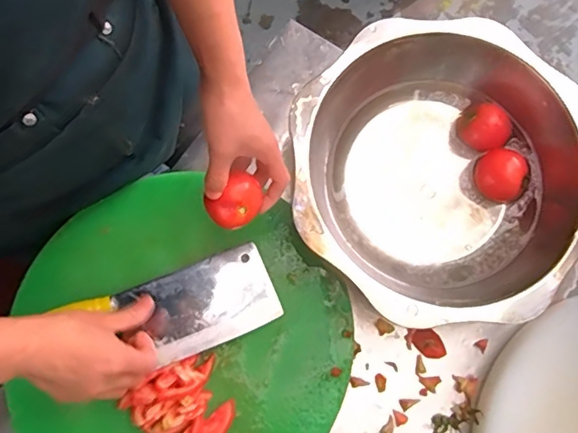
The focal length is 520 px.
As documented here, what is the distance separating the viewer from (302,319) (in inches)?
25.11

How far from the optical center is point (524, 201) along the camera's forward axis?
2.230 ft

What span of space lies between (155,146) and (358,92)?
269mm

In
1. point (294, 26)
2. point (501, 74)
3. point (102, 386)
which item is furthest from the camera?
point (294, 26)

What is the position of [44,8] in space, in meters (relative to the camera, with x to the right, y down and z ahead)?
(-0.121, -0.104, 0.256)

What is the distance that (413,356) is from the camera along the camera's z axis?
684 millimetres

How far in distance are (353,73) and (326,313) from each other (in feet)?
1.018

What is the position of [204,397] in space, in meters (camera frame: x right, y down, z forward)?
(-0.093, 0.201, 0.609)

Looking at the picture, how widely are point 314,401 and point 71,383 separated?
261 millimetres

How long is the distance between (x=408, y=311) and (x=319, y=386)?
0.139 metres

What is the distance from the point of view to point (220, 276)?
2.109 ft

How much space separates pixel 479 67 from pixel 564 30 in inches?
40.49

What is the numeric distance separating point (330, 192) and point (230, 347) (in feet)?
0.751

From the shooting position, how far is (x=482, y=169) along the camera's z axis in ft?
2.249

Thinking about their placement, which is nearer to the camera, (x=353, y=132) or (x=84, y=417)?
(x=84, y=417)

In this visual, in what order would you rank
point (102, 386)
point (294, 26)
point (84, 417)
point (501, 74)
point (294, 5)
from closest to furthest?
point (102, 386) < point (84, 417) < point (501, 74) < point (294, 26) < point (294, 5)

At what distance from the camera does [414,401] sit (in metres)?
0.674

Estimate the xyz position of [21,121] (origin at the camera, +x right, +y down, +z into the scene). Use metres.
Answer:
(-0.190, -0.069, 0.377)

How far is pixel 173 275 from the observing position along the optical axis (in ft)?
2.086

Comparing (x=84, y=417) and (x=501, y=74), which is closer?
(x=84, y=417)

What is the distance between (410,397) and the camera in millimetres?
676

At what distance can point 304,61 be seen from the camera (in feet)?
2.459

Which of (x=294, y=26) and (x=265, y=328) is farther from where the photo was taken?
(x=294, y=26)
